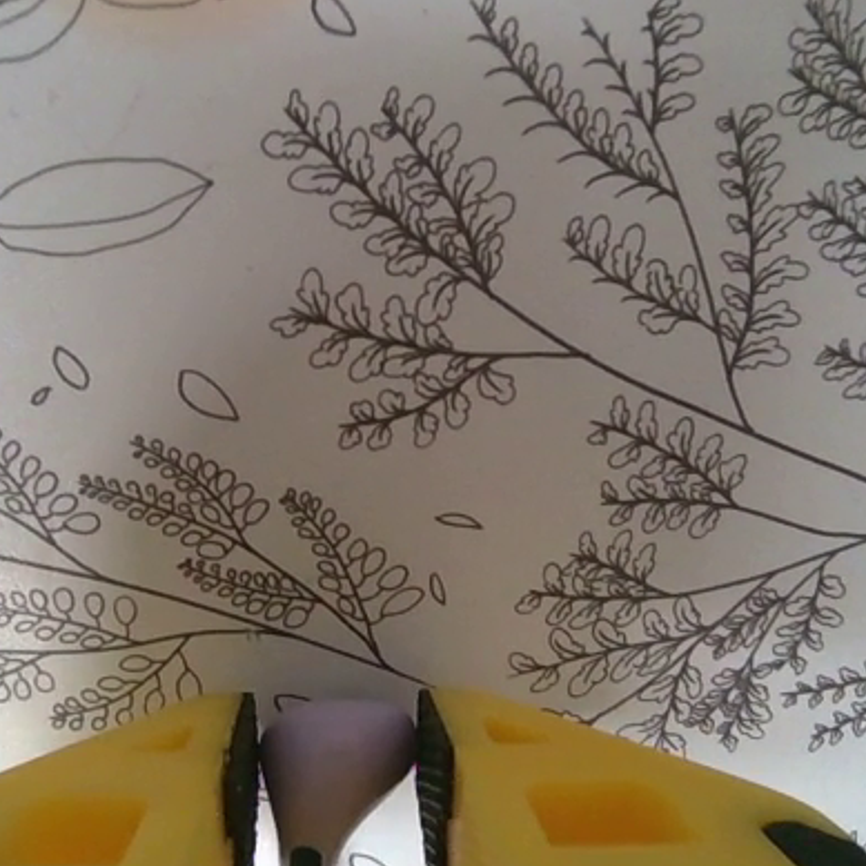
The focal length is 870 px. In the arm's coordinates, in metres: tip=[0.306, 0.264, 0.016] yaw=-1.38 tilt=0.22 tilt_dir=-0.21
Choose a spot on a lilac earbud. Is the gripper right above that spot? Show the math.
Lilac earbud: at (335, 755)
Spot straight below the gripper: (340, 731)
Gap right in the picture ≈ 0.000 m
Gap up in the picture ≈ -0.001 m
Picture right, in the arm's axes = (cos(yaw), sin(yaw)) = (cos(-1.38), sin(-1.38)) = (0.190, -0.982)
Picture up, in the arm's axes = (-sin(yaw), cos(yaw)) = (0.982, 0.190)
Move = gap right × picture right + gap up × picture up = 0.000 × (0.190, -0.982) + (-0.001) × (0.982, 0.190) = (-0.001, 0.000) m
Target = tip + move = (0.306, 0.264) + (-0.001, 0.000) = (0.305, 0.264) m
Distance to move = √((-0.001)² + 0.000²) = 0.001 m
Lined up (within 0.02 m)? 0.001 < 0.02, so yes
